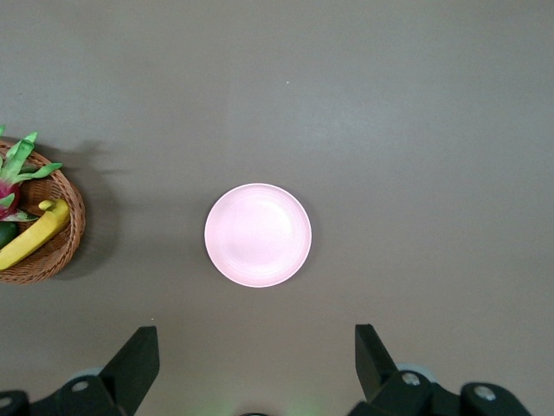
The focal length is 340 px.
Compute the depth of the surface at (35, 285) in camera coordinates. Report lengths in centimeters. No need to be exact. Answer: 66 centimeters
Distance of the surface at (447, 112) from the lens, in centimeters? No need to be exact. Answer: 61 centimeters
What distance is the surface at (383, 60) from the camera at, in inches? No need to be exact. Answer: 23 inches
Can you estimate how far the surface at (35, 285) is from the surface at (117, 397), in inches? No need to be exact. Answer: 28 inches
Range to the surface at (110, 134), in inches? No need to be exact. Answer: 24 inches
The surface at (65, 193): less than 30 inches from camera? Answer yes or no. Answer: Yes
